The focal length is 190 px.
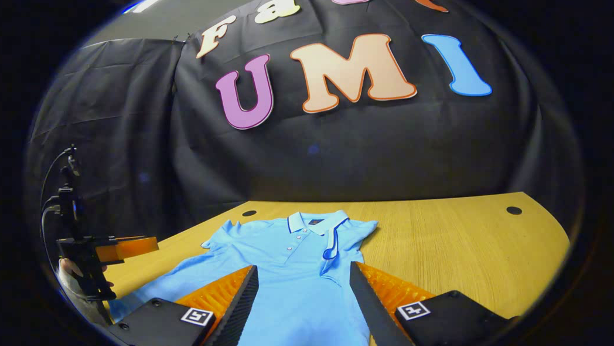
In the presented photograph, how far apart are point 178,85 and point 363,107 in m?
0.980

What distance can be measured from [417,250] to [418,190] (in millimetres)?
303

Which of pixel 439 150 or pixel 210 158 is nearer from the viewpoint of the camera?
pixel 439 150

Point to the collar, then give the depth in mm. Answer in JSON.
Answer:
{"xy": [316, 223], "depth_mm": 485}

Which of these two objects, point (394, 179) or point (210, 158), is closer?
point (394, 179)

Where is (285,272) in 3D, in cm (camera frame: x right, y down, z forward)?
(-3.7, 19.6, 28.1)

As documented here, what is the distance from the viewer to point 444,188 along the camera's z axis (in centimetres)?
47.6

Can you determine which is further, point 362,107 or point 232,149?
point 232,149

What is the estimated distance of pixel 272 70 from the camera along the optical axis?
59.2 cm

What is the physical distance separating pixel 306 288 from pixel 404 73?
2.188ft

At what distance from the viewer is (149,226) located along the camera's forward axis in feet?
2.003

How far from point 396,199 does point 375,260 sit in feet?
1.100

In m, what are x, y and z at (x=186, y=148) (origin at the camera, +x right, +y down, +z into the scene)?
(-0.604, -0.152, 0.797)

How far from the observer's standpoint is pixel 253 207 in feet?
2.289

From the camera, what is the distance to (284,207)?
660 mm

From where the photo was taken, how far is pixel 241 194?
0.780 metres

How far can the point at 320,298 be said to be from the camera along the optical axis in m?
0.209

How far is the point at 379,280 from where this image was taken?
10.1 centimetres
